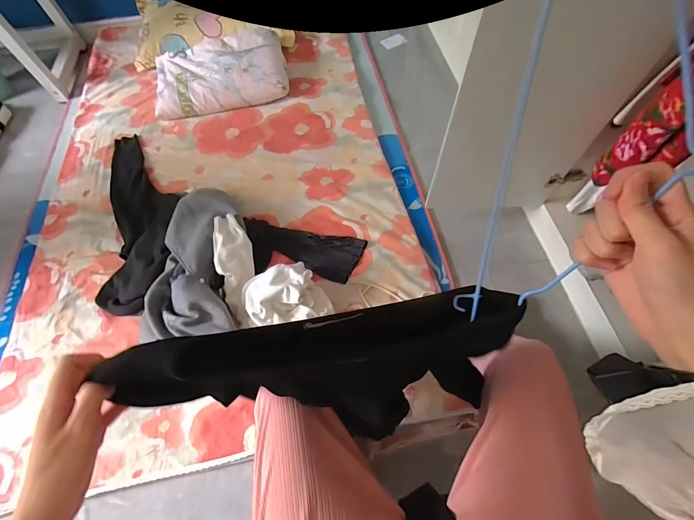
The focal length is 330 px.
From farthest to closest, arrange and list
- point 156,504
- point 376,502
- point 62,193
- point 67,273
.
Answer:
point 62,193 > point 67,273 > point 156,504 > point 376,502

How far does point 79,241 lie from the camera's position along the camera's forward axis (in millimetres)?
1236

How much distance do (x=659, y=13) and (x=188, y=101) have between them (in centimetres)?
161.8

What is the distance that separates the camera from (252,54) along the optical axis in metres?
1.522

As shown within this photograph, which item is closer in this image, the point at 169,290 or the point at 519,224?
the point at 169,290

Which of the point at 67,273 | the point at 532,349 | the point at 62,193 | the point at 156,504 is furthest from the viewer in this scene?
the point at 62,193

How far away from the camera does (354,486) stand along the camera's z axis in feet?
1.413

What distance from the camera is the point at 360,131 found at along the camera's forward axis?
56.93 inches

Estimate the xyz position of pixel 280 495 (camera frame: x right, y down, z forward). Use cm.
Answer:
(-8.5, 30.1, 41.7)

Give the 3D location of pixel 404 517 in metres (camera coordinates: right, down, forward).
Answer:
(0.076, 0.342, 0.435)

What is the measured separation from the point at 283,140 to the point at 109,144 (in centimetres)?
79.2

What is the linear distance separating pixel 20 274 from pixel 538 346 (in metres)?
1.653

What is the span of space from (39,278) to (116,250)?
26.4 cm

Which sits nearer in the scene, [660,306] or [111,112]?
[660,306]

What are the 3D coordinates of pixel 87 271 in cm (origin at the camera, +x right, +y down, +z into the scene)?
(-92.5, 4.2, 116.9)

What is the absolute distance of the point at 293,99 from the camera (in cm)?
155.4

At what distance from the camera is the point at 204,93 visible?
1508 millimetres

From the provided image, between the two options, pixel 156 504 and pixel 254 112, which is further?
pixel 254 112

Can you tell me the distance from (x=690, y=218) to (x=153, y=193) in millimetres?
1455

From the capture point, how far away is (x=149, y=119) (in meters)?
1.538

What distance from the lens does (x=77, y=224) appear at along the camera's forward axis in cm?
127.8

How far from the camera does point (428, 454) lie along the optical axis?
949 millimetres

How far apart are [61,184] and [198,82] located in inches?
29.24
